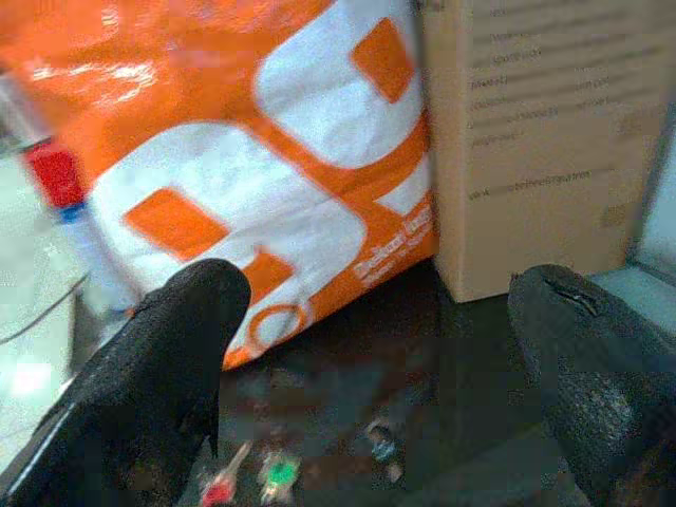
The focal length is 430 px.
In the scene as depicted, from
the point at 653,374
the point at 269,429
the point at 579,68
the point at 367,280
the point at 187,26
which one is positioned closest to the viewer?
the point at 653,374

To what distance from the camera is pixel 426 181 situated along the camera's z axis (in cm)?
39.7

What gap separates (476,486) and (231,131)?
294mm

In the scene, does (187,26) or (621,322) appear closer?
(621,322)

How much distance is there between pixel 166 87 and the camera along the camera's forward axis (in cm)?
27.5

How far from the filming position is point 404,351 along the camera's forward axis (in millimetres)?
387

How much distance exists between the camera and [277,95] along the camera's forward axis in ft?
0.965

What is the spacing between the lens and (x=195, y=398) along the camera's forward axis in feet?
0.243

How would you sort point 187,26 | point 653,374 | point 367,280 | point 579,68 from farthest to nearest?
1. point 367,280
2. point 579,68
3. point 187,26
4. point 653,374

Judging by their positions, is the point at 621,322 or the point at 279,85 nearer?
the point at 621,322

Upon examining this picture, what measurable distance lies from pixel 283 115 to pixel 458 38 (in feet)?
0.429

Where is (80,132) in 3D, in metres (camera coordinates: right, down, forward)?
(-0.176, -0.086, 0.291)

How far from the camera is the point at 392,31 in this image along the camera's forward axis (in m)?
0.313

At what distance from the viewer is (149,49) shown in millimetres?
263

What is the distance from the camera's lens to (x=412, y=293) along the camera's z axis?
0.440 meters

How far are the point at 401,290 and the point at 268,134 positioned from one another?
0.715 ft

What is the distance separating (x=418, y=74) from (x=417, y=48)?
0.065ft

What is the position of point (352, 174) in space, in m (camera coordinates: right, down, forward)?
(0.010, -0.066, 0.345)

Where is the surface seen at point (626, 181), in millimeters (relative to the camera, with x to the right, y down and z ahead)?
(248, -66, 366)

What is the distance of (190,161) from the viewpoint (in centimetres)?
30.1

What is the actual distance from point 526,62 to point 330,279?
227 millimetres

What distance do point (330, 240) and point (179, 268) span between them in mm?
124

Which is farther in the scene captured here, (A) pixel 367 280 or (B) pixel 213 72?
(A) pixel 367 280
